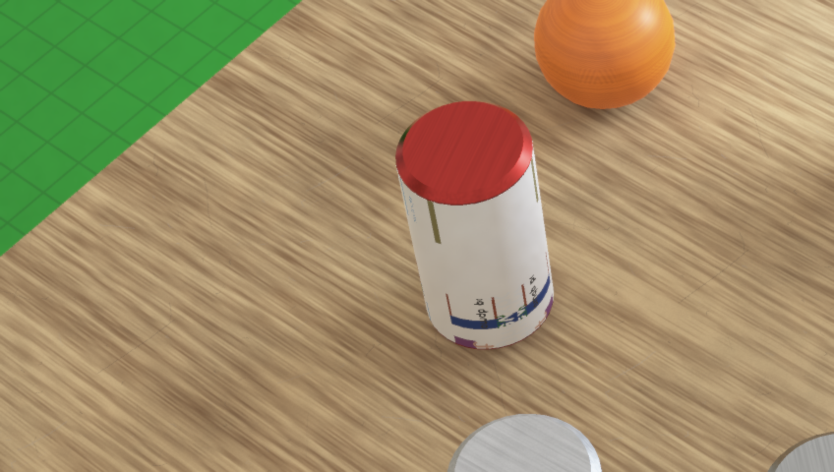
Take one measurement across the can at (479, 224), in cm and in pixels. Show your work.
Physical span ≈ 6.5 cm
Edge pixels: (411, 234), (542, 215)
Apparent span = √((542 − 411)² + (234 − 215)²) = 132 px
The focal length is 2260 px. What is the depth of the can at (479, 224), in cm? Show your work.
Distance = focal length × physical span ÷ apparent span = 2260 × 6.5 ÷ 132 = 111.3 cm
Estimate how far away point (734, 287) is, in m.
1.152
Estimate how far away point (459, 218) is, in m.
1.064
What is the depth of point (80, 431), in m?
1.149
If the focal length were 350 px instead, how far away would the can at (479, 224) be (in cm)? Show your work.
Distance = focal length × physical span ÷ apparent span = 350 × 6.5 ÷ 132 = 17.2 cm
